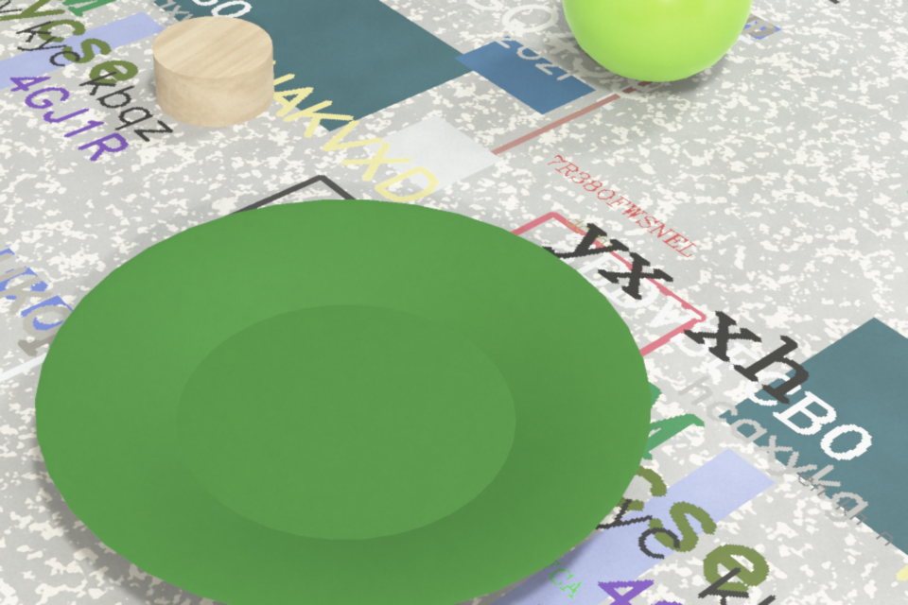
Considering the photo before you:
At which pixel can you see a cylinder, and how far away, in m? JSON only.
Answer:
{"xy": [214, 71], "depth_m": 0.571}

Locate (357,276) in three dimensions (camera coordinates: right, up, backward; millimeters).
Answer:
(-30, 8, -506)

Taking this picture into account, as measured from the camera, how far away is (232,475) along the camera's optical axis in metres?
0.444

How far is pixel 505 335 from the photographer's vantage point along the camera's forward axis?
0.488 m

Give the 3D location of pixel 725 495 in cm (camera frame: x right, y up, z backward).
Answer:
(7.5, -5.3, -45.1)

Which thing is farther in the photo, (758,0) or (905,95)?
(758,0)

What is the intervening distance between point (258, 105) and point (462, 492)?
0.201 metres

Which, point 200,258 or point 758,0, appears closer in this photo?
point 200,258

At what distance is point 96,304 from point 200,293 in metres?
0.032

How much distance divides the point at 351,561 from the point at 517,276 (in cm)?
12.2

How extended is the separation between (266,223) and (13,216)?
0.089 meters

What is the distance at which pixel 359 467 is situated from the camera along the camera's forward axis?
44.8 cm

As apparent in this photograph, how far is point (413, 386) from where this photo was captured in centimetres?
47.4

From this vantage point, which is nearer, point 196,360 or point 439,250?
point 196,360

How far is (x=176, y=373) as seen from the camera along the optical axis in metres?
0.472

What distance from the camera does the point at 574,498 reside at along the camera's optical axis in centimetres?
42.8

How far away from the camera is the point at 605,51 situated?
0.591 metres

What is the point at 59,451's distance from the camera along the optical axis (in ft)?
1.415
